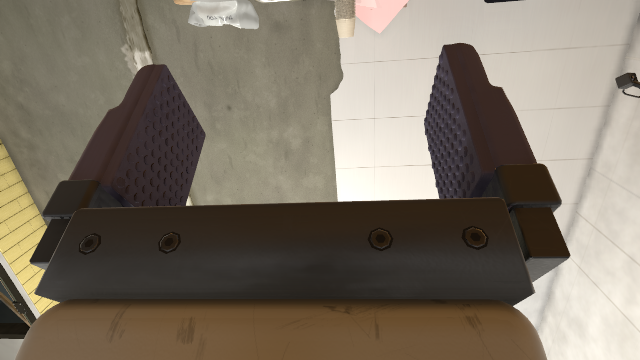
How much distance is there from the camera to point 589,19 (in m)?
1.306

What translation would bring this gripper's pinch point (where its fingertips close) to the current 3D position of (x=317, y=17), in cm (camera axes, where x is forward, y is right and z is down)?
(124.8, -0.5, -65.1)

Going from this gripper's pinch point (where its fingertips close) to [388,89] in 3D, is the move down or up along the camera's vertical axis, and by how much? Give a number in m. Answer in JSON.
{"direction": "up", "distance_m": 0.377}

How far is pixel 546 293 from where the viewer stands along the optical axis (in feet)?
6.374

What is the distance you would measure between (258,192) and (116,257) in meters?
1.734

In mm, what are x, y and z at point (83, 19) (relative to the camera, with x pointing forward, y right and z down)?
(1440, -1043, -708)

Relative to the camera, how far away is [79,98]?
1604 millimetres

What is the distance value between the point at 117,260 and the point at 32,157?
228.6 cm

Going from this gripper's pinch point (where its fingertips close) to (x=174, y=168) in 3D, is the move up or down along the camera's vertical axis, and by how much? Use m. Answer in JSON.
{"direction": "down", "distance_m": 0.028}

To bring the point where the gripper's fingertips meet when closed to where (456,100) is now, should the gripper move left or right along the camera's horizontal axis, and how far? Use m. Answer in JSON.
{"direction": "right", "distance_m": 0.045}

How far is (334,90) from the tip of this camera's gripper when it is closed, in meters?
1.431

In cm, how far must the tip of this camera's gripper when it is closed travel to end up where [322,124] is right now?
147.3

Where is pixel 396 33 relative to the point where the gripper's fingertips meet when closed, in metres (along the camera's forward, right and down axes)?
(1.247, 0.327, -0.584)

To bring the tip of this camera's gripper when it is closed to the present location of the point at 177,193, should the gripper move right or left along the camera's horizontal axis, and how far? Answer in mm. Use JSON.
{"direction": "left", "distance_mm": 47}

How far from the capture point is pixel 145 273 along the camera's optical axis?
65 mm

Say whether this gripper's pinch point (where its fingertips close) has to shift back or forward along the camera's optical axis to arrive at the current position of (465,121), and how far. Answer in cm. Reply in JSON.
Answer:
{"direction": "back", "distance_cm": 3.9}

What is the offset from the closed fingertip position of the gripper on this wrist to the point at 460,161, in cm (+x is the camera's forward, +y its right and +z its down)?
(-3.6, 4.5, 2.7)

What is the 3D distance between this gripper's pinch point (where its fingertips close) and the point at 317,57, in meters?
1.414

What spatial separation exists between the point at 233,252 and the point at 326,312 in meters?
0.022

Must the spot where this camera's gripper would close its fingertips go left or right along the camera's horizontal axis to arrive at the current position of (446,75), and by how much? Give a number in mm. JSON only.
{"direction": "right", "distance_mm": 45}
